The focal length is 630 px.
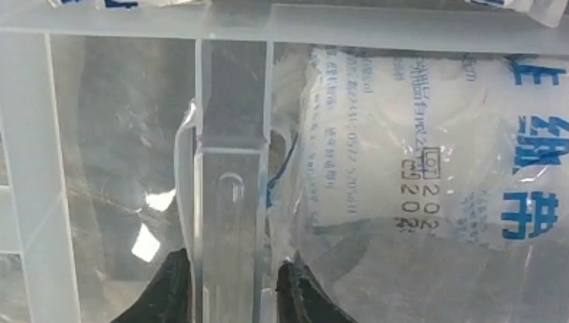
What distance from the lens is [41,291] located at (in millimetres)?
193

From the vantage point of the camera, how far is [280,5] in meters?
0.15

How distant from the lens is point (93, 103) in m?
0.18

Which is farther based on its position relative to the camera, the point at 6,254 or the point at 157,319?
the point at 6,254

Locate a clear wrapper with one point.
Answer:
(458, 162)

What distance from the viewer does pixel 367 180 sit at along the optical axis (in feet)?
0.44

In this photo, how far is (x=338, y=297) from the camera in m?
0.20

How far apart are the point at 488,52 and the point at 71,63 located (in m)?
0.11

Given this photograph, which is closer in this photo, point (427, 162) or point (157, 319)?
point (157, 319)

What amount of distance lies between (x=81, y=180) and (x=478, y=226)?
0.12 meters

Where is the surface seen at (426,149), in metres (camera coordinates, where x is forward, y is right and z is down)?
(0.131, 0.029, -0.002)

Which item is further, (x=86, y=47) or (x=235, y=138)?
(x=86, y=47)

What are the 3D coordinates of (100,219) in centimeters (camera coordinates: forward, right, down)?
(19.2, -5.8, 1.8)

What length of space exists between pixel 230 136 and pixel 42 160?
7.1cm

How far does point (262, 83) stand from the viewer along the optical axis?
0.479 feet

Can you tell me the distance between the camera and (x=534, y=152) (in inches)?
5.04

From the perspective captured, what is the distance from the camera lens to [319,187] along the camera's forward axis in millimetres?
137

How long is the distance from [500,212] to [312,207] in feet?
0.13
